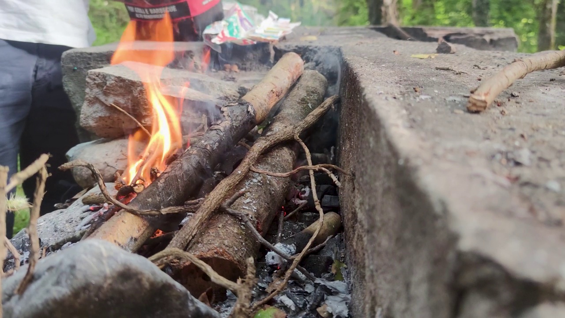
From the wooden log at (256, 198) to the rock at (135, 96) it is 12.2 inches.
In camera coordinates, the wooden log at (256, 198) has a depth of 22.6 inches.
